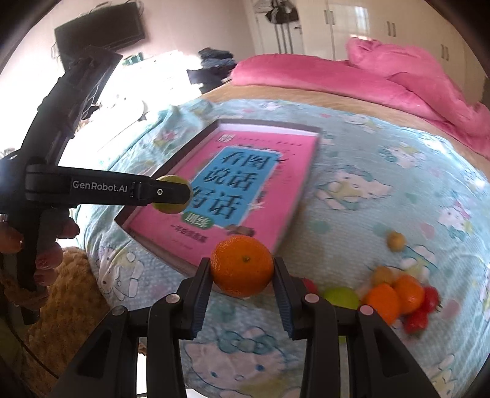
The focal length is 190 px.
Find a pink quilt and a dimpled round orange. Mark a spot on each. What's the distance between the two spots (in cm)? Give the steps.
Pink quilt: at (366, 76), depth: about 45.5 cm
Dimpled round orange: at (242, 264), depth: about 10.1 cm
Gap across the image: about 73.2 cm
Depth gap = 45.5 - 10.1 = 35.4 cm
Distance = sqrt(gap across the image^2 + depth gap^2) = sqrt(73.2^2 + 35.4^2) = 81.3 cm
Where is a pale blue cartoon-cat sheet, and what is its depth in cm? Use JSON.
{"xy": [378, 177], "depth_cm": 24.0}
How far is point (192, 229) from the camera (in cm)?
23.1
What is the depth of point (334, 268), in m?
0.175
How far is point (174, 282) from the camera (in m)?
0.195
